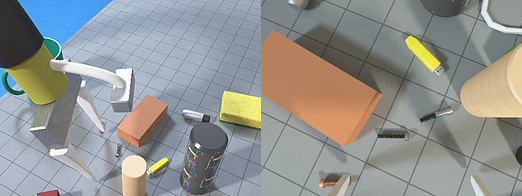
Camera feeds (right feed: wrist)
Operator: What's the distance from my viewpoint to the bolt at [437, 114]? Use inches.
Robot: about 6.2 inches
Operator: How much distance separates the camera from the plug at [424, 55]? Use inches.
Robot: about 6.4 inches
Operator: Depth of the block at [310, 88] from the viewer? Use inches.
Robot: about 6.1 inches
